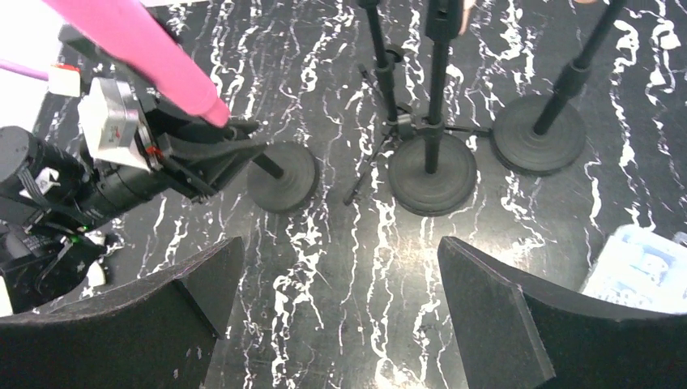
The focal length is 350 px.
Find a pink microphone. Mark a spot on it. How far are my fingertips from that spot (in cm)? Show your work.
Where the fingertips would meet: pixel (339, 243), depth ≈ 14.9 cm
Pink microphone: pixel (115, 22), depth ≈ 19.0 cm
Forward = object depth − fingertip depth = 19.0 − 14.9 = 4.1 cm
Right of the fingertips ≈ -12.3 cm
Down from the fingertips ≈ -11.5 cm
Straight-line distance = √(forward² + right² + down²) = √(4.1² + (-12.3)² + (-11.5)²) = 17.3 cm
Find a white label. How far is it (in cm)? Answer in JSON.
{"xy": [46, 180], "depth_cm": 28.5}
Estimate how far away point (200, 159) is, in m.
0.34
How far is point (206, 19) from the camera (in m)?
0.65
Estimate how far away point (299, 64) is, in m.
0.57
